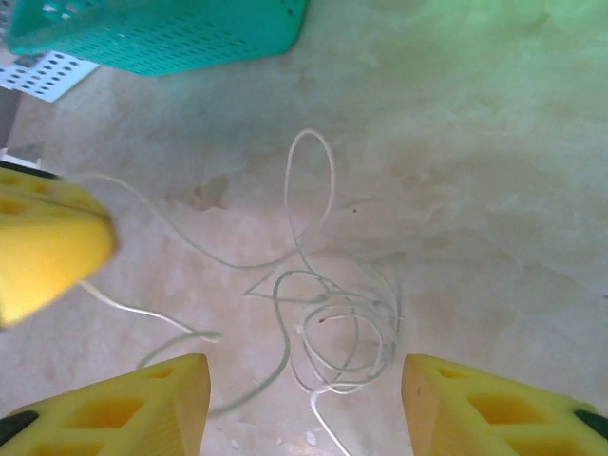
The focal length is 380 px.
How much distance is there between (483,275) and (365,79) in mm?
132

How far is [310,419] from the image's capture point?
19.6cm

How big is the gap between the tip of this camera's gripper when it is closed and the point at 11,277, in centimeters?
8.8

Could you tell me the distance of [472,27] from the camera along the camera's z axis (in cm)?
19.1

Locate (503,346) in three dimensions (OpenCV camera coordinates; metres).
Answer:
(0.083, 0.047, 0.154)

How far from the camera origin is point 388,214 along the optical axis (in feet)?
0.64

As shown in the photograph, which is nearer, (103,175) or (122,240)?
(122,240)

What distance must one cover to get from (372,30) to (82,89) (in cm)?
40.3

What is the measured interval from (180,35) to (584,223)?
9.71 inches

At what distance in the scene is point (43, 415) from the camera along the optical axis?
0.06 metres

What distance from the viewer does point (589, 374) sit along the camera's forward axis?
137 mm

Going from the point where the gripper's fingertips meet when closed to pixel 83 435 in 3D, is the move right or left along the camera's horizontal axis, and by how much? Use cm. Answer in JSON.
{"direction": "left", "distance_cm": 3.5}

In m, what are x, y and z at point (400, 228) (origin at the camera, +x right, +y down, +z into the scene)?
(0.049, -0.002, 0.190)

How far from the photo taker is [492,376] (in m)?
0.08

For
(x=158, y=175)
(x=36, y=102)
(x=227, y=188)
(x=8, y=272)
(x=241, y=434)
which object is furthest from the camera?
(x=36, y=102)

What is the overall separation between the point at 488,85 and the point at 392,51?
62 millimetres

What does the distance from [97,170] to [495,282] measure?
0.39 metres

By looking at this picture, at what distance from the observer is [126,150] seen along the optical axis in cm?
36.7

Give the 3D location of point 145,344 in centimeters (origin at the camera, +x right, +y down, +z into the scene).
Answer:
(-12.2, 8.6, 28.6)

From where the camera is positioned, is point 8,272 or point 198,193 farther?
point 198,193

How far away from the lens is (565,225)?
15.1cm

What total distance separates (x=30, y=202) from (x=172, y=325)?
0.17m

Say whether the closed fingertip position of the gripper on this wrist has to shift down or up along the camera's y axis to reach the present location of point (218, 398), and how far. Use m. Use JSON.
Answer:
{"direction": "down", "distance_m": 0.069}

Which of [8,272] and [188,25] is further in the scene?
[188,25]

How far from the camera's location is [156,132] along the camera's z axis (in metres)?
0.34

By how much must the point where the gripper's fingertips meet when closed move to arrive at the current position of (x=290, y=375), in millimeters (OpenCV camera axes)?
(-8, 45, 115)

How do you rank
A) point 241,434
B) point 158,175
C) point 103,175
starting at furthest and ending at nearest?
1. point 103,175
2. point 158,175
3. point 241,434
